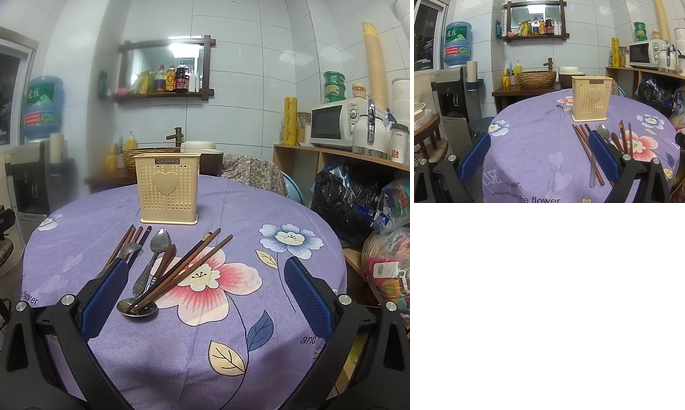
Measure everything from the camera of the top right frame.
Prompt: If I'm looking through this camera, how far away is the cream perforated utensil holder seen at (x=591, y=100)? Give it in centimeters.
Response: 38.4 cm

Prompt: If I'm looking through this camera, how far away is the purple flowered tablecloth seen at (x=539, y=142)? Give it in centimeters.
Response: 30.5 cm

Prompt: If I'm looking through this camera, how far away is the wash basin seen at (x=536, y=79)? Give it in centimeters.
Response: 101.6 cm

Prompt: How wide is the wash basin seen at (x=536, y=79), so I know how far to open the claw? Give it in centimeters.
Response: 14.3 cm

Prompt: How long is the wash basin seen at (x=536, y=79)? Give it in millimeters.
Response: 354 mm

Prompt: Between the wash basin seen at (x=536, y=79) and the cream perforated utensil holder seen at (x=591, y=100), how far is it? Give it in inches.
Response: 26.8 in

